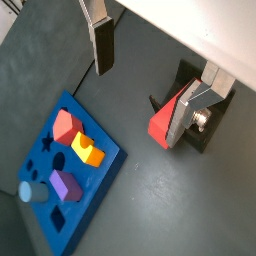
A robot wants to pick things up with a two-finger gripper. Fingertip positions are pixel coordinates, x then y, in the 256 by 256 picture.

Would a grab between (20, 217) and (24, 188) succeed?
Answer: No

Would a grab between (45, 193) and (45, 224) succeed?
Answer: No

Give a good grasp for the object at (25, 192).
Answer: [[33, 206], [40, 176]]

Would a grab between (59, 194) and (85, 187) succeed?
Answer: No

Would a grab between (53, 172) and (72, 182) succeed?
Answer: No

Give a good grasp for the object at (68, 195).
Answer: [[64, 164], [73, 210]]

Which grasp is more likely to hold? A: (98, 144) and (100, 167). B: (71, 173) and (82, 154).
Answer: A

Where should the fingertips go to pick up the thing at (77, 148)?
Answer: [[83, 163], [93, 143]]

